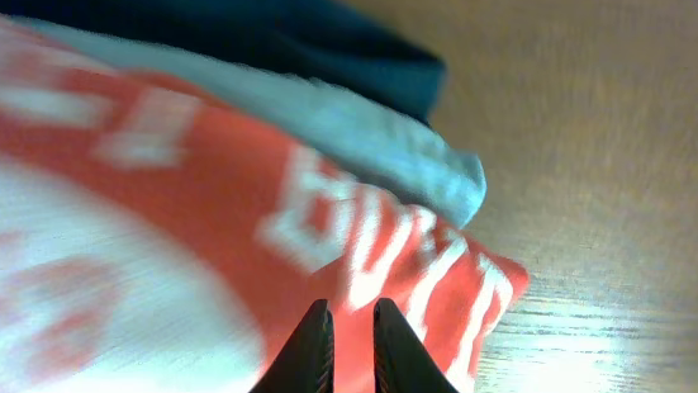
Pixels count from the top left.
The separation between the fingertips and the navy garment @ 210,0 measures 14.9 centimeters.
The separation between the fingertips and the pale grey garment @ 390,143 measures 6.5 centimeters.
